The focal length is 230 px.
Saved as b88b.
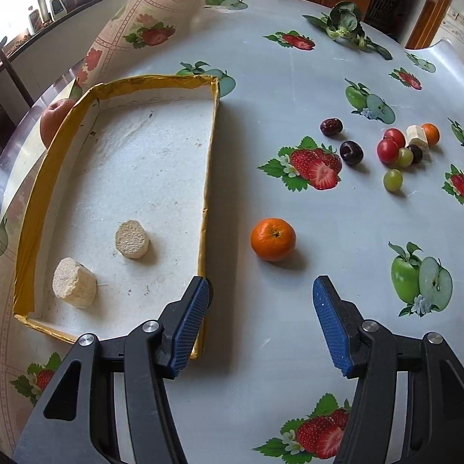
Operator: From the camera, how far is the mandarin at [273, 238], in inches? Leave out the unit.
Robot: 6.9
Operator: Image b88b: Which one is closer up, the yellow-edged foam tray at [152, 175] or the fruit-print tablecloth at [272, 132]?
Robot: yellow-edged foam tray
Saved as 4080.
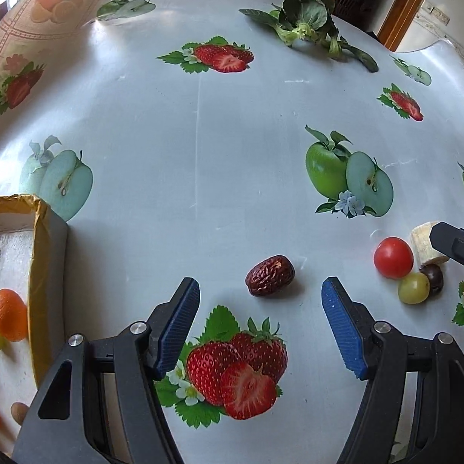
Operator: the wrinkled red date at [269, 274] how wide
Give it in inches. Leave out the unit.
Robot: 0.8
